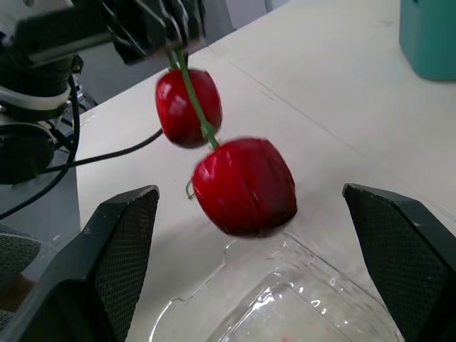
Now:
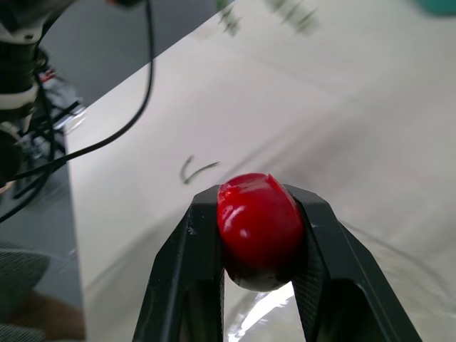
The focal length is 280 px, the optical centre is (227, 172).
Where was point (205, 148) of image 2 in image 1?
hidden
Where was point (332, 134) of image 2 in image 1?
[329, 168]
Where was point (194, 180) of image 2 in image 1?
hidden
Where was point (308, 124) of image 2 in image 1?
[308, 154]
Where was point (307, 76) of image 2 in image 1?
[312, 109]
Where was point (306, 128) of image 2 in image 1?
[306, 158]
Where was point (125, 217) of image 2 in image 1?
hidden
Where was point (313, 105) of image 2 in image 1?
[314, 138]
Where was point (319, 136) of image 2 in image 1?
[317, 168]
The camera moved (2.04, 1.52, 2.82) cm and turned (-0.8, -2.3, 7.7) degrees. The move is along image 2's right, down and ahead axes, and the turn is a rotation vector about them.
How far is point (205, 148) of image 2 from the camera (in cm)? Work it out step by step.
Match in image 1: hidden, so can't triangulate
Estimated depth ≈ 40.2 cm
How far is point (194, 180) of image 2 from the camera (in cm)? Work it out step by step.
Match in image 1: hidden, so can't triangulate
Estimated depth ≈ 37.1 cm
